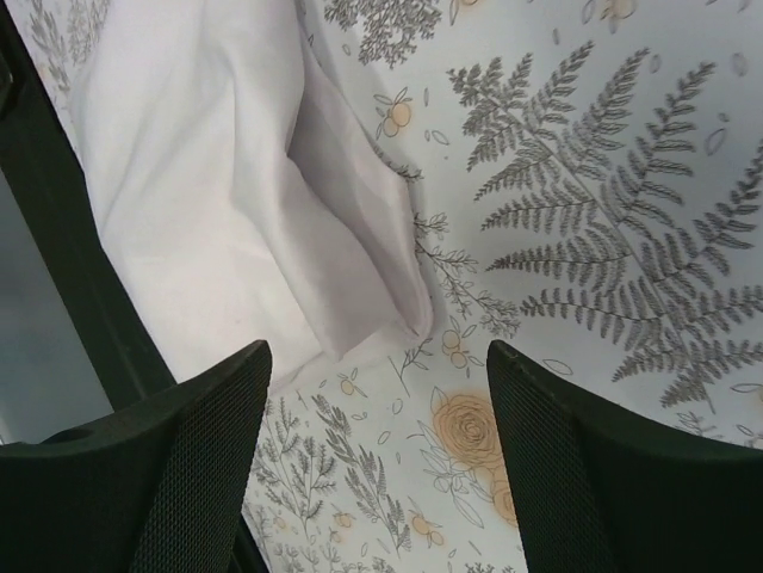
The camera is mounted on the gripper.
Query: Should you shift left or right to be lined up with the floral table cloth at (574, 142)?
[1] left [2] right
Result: 2
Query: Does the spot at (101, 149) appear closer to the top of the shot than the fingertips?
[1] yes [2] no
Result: 1
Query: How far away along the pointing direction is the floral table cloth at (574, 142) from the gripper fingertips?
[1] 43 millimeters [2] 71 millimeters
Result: 2
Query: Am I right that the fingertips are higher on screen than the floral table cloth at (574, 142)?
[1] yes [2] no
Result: 2
